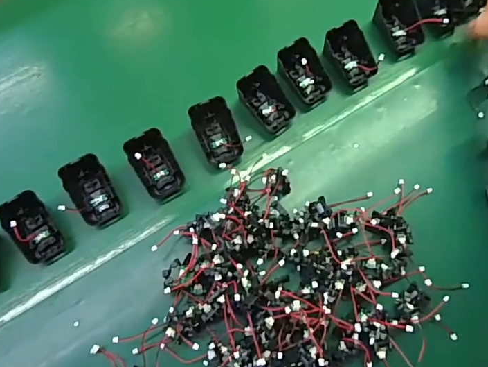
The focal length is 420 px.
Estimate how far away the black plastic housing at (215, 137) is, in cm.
46.9
